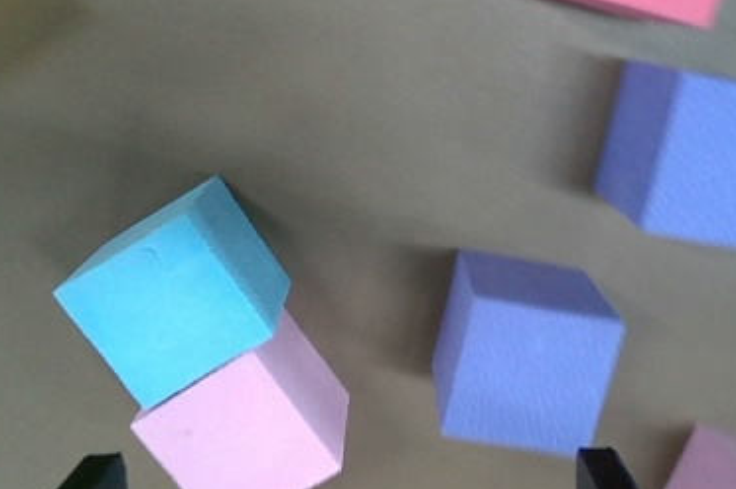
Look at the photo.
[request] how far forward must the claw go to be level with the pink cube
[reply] It's 13.2 centimetres.
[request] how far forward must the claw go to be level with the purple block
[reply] It's 12.9 centimetres.
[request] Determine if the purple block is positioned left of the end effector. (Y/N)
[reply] N.
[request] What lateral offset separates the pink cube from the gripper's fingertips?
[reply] Roughly 5.0 centimetres left for the pink cube.
